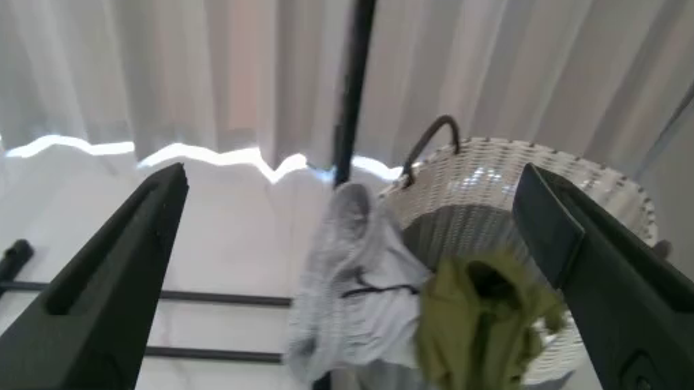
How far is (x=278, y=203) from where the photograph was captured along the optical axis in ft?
4.131

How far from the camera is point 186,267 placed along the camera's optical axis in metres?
1.035

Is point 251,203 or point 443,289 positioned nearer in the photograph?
point 443,289

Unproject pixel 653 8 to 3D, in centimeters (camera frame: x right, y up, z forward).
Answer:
(80.0, 48.7, 118.4)

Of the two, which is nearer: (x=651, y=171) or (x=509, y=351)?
(x=509, y=351)

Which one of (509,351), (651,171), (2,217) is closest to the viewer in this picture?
(509,351)

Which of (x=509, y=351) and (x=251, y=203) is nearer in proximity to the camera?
(x=509, y=351)

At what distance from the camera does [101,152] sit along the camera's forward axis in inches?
51.89

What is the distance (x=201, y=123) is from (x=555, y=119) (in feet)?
3.576

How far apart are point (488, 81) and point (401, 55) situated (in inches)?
10.28

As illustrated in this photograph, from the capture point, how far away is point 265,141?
135.4cm

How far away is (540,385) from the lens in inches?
23.48

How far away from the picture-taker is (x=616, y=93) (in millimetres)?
1341

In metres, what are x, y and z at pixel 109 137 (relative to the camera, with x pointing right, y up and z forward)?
(-0.750, 0.183, 1.343)

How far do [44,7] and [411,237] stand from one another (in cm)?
112.6

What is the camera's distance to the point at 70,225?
42.53 inches

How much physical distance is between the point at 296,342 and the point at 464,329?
0.182 meters

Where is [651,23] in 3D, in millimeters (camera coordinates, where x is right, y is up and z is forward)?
(809, 457, 1209)

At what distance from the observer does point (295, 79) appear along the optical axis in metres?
1.251

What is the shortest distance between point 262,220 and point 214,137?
1.158 ft

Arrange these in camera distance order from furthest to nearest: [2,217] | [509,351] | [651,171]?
[651,171]
[2,217]
[509,351]

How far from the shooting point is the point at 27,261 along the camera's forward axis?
98.3 centimetres

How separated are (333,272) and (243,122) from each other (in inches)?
38.74
